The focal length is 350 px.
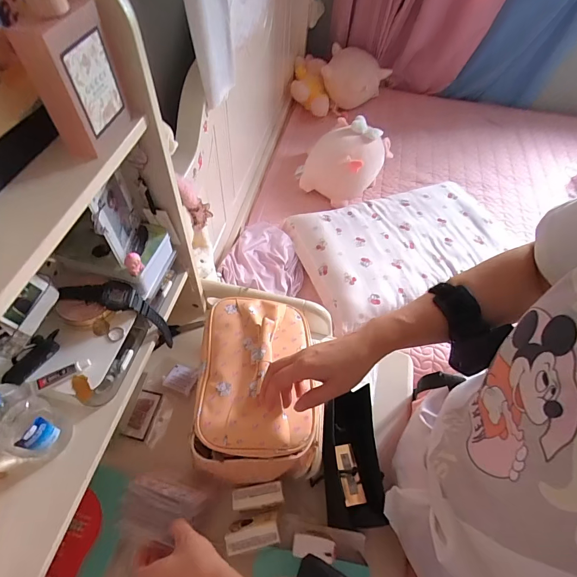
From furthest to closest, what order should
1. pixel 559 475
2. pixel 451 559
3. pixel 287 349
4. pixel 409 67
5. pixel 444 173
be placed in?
pixel 409 67
pixel 444 173
pixel 287 349
pixel 451 559
pixel 559 475

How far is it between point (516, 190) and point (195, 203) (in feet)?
4.108

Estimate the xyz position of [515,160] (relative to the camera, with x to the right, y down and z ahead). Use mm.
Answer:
(904, -509, 1452)

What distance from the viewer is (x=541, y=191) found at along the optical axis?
4.442ft

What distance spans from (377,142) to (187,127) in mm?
671

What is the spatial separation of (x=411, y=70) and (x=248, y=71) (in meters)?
0.902

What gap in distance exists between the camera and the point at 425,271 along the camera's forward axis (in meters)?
1.033

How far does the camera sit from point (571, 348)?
0.758 ft

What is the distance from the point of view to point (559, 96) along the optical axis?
4.979ft

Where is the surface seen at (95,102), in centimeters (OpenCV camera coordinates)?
(-17.0, -16.3, 31.0)

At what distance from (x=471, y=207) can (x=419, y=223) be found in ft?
0.723

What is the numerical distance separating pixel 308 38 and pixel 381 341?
1.552 m

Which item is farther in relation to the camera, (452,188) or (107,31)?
(452,188)

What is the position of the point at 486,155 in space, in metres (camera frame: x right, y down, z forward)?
(0.796, -0.534, 1.465)

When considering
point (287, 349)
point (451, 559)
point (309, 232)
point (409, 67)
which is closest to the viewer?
point (451, 559)

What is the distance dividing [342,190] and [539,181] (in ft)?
2.632

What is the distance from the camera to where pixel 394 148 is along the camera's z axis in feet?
4.744

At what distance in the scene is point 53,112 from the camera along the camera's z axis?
0.297 metres

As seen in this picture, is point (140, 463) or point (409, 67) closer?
point (140, 463)

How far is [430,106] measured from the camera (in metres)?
1.605

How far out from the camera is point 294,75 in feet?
4.938

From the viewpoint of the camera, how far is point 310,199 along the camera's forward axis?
1241mm

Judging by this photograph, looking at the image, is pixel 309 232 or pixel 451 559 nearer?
pixel 451 559
